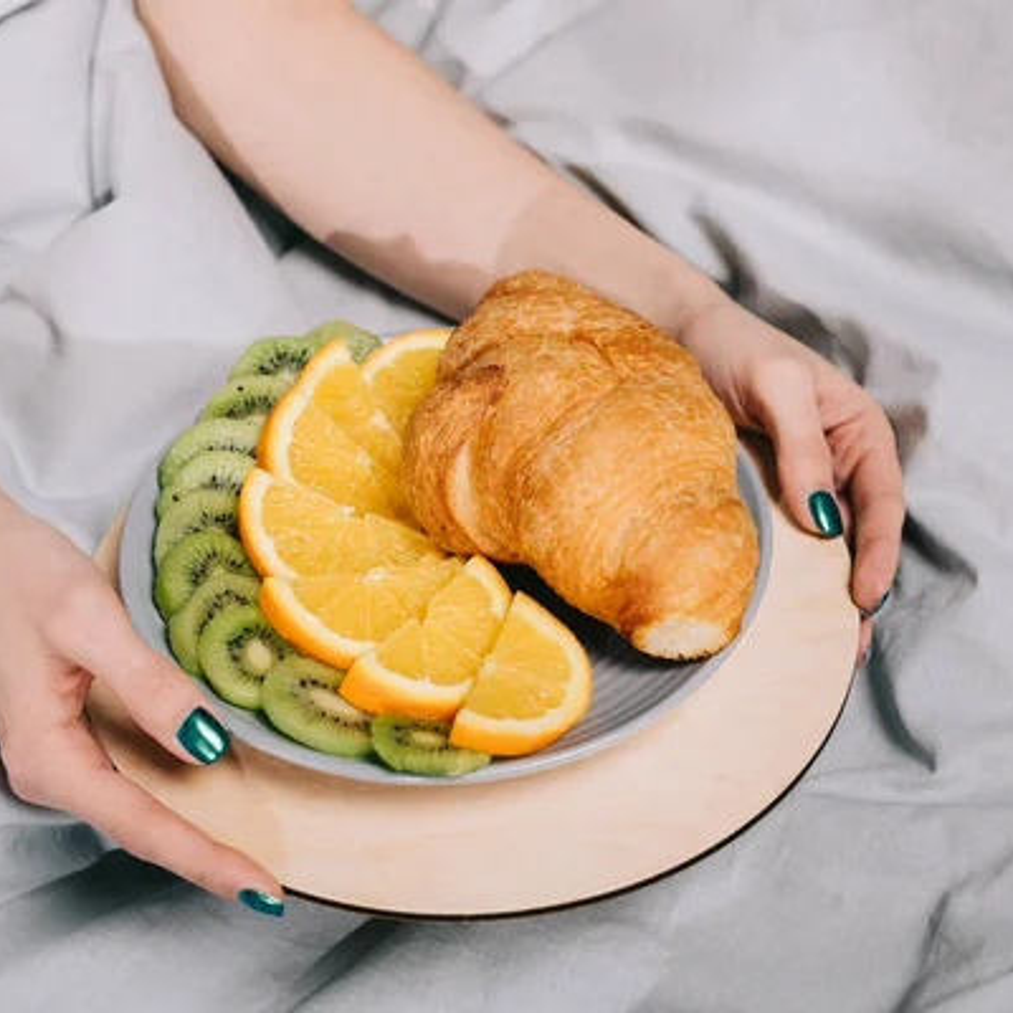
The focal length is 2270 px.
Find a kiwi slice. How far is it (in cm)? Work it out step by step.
Pixel: (421, 748)
Edge pixels: (373, 730), (484, 766)
Size in the image = √((484 - 373)² + (766 - 730)²) = 117 px
Actual size ≈ 3.9 cm
Depth = focal length · actual size / size in the image = 2270 · 3.9 / 117 = 75.7 cm
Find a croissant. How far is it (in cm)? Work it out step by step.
Pixel: (586, 464)
Edge pixels: (459, 327), (738, 631)
Size in the image = √((738 - 459)² + (631 - 327)²) = 413 px
Actual size ≈ 14.7 cm
Depth = focal length · actual size / size in the image = 2270 · 14.7 / 413 = 80.8 cm
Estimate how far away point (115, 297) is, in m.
0.96
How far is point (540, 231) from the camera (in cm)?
97.1
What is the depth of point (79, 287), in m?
0.96
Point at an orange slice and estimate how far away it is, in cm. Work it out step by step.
Pixel: (350, 606)
Edge pixels: (272, 624), (459, 571)
Size in the image = √((459 - 272)² + (624 - 571)²) = 194 px
Actual size ≈ 6.8 cm
Depth = focal length · actual size / size in the image = 2270 · 6.8 / 194 = 79.6 cm
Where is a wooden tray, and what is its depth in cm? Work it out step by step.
Pixel: (558, 804)
Edge pixels: (224, 842), (839, 705)
Size in the image = √((839 - 224)² + (842 - 705)²) = 630 px
Actual size ≈ 21.4 cm
Depth = focal length · actual size / size in the image = 2270 · 21.4 / 630 = 77.1 cm
